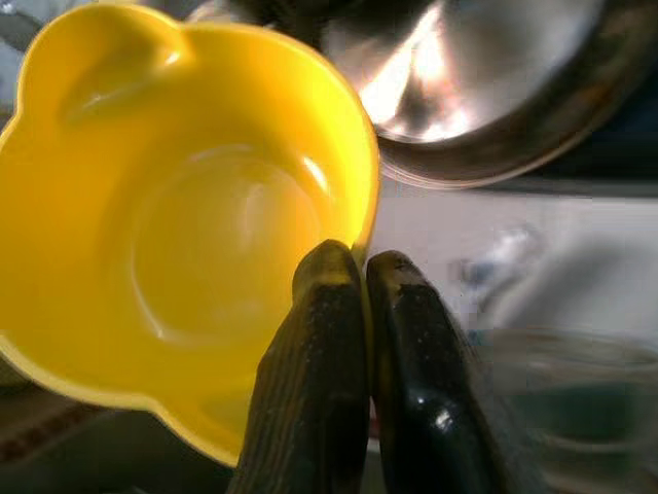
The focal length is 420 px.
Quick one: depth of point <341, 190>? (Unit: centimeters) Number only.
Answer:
13.4
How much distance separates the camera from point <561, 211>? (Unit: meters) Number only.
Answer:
0.366
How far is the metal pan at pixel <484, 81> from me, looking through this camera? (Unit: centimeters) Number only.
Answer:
29.8
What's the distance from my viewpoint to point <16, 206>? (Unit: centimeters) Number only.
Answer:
12.3
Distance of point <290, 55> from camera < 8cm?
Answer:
No.
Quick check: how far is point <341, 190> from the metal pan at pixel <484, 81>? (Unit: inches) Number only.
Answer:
8.7
